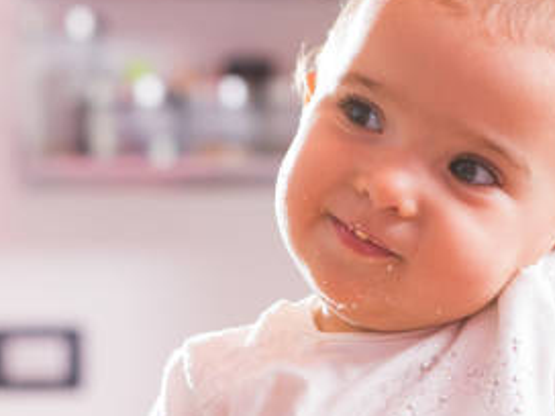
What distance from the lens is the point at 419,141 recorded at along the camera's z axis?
0.71 meters

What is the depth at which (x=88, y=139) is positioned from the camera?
2.54m

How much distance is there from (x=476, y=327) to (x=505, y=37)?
15 centimetres

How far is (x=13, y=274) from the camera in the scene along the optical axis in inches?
104

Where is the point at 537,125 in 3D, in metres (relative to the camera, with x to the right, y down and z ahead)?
(0.12, -0.04, 0.71)

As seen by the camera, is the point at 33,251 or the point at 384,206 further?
the point at 33,251

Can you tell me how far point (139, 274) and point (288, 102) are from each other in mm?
391

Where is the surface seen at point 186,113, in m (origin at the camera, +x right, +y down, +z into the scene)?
(-0.15, -0.15, 2.56)

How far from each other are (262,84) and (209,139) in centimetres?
14

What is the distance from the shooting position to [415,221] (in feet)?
2.31

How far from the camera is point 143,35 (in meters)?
2.71

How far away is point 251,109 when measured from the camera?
102 inches

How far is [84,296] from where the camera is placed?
8.69 ft

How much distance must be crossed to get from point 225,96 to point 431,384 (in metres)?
1.82

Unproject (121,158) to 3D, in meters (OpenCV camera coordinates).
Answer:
(-0.25, -0.08, 2.53)

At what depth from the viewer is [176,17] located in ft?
8.89

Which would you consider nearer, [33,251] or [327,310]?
[327,310]

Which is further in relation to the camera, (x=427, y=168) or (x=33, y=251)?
(x=33, y=251)

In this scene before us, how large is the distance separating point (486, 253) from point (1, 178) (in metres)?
2.00

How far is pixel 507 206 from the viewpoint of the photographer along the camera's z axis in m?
0.72

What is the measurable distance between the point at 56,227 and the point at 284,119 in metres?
0.43
